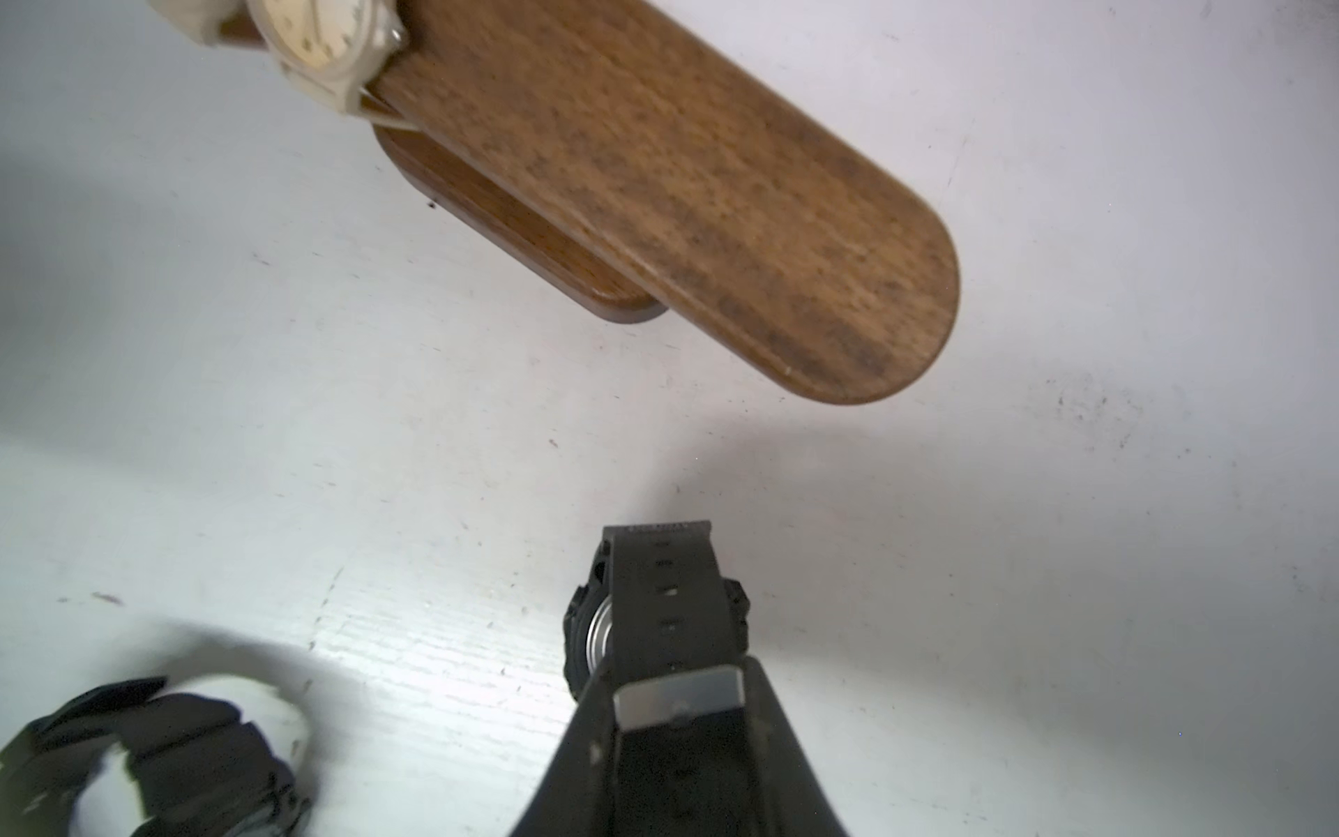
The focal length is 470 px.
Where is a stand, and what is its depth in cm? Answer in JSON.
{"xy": [689, 216], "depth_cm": 11.1}
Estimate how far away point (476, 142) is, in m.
0.110
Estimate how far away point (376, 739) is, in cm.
16.0
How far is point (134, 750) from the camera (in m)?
0.125
